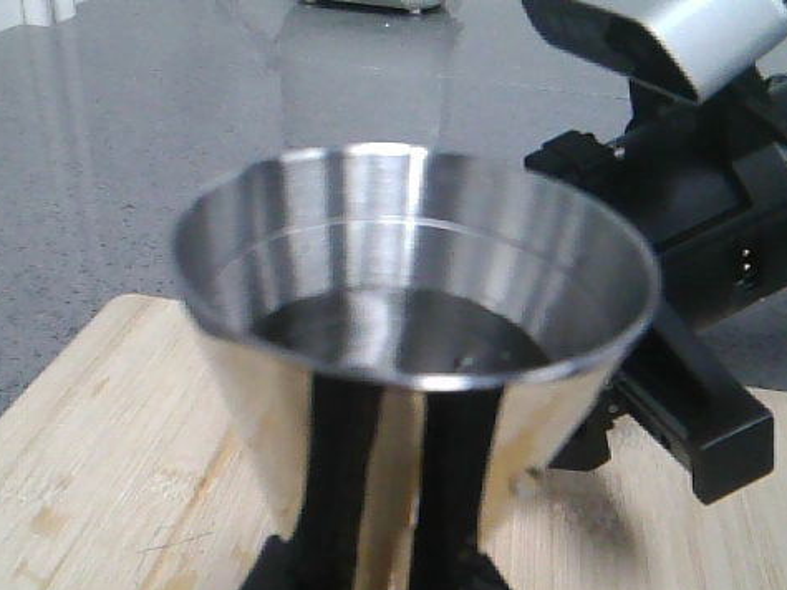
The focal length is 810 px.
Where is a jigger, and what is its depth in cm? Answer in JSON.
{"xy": [413, 314], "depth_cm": 10.4}
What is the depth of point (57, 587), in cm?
21.0
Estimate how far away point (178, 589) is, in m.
0.212
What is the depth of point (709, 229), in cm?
22.2
